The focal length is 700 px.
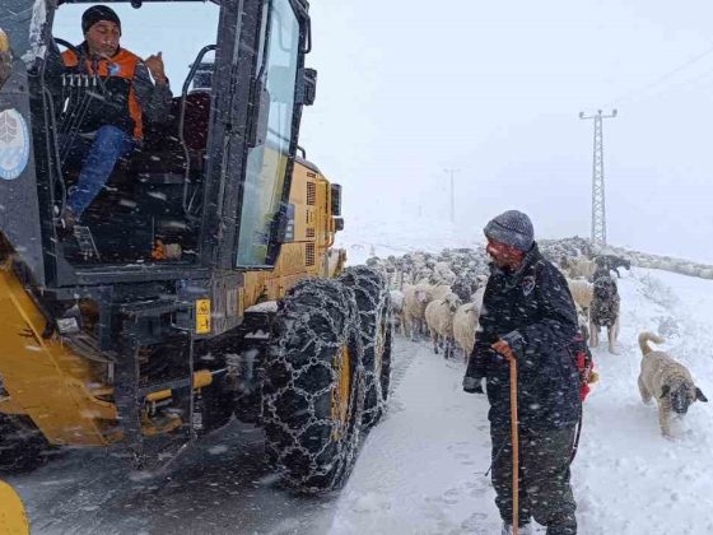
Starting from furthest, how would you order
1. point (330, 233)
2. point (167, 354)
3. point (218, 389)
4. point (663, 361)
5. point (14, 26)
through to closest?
point (330, 233) → point (663, 361) → point (218, 389) → point (167, 354) → point (14, 26)

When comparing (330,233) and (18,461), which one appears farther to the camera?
(330,233)

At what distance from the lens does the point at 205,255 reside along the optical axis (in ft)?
12.6

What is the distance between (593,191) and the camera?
57688 millimetres

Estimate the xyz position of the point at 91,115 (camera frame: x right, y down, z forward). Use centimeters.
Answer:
(-152, -87, 409)

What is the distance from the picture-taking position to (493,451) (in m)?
3.90

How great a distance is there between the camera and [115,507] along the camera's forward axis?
434 cm

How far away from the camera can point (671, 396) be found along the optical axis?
225 inches

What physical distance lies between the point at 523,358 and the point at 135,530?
2390 millimetres

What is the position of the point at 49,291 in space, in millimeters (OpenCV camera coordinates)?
(-1320, 101, 3081)

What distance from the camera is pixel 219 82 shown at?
371cm

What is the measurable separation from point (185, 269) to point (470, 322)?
6233 mm

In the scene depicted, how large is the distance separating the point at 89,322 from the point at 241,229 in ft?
3.34

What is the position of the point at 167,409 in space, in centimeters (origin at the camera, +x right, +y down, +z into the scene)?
(-101, 76, 380)

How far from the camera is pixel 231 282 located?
160 inches

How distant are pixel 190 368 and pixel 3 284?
3.42 ft

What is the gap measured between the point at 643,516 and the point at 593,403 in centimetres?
286

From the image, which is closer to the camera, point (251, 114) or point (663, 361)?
point (251, 114)

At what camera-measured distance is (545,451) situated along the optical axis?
3563mm

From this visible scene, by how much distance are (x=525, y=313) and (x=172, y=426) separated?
1.96m

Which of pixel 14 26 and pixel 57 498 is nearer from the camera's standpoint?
pixel 14 26

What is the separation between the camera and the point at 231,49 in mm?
3719

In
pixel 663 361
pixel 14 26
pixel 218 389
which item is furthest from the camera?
pixel 663 361
